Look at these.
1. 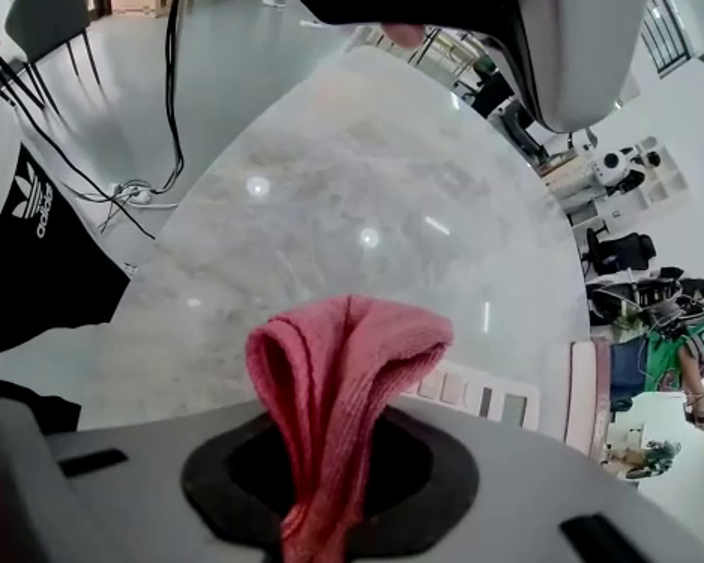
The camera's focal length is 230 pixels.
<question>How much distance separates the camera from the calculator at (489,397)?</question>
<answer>roughly 137 mm</answer>
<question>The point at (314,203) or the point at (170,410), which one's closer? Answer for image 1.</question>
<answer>the point at (170,410)</answer>
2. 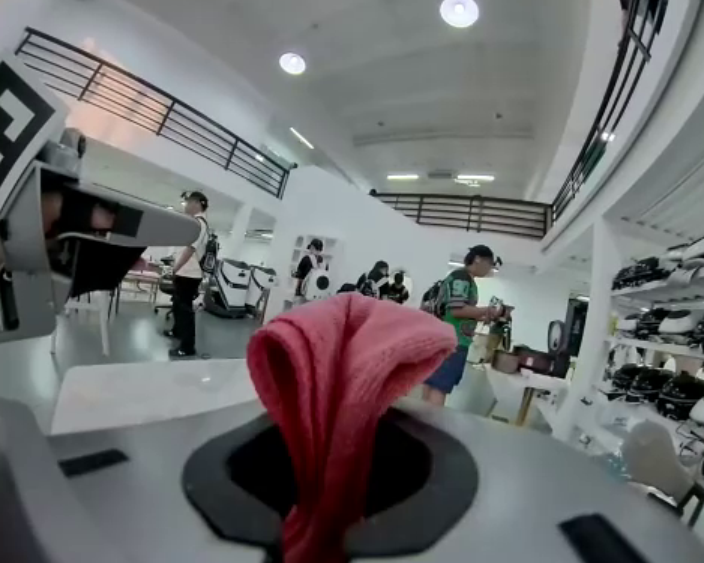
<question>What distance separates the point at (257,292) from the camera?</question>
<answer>roughly 4164 mm</answer>
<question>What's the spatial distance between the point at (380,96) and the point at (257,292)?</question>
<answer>roughly 5121 mm</answer>
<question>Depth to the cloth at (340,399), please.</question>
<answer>roughly 72 mm</answer>
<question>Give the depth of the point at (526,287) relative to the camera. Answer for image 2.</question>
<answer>roughly 4142 mm</answer>
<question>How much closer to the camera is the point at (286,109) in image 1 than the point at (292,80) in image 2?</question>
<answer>3878 mm</answer>
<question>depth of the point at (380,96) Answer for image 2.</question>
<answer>roughly 4351 mm</answer>
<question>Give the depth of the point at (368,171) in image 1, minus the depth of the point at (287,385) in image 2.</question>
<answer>107 mm</answer>
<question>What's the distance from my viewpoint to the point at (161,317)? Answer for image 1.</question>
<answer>roughly 94 mm</answer>
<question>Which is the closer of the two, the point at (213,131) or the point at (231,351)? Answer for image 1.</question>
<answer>the point at (231,351)</answer>
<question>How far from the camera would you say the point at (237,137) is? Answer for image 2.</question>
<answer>roughly 3609 mm</answer>
